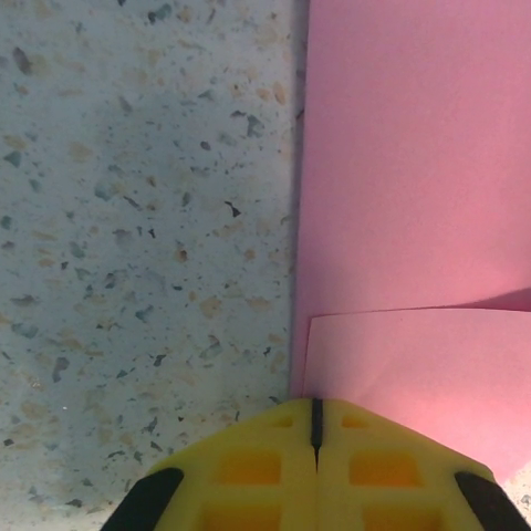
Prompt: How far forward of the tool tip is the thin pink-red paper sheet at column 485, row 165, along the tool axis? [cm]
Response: Around 2.2 centimeters forward.

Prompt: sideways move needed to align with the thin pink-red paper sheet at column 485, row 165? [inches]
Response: 1.3 inches right to line up with the thin pink-red paper sheet at column 485, row 165.

